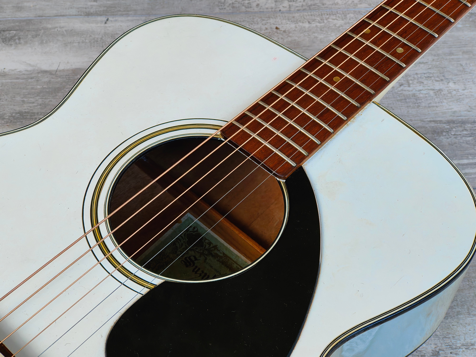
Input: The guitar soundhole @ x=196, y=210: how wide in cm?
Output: approx. 9.9 cm
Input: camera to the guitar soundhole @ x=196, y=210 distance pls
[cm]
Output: approx. 29.3 cm
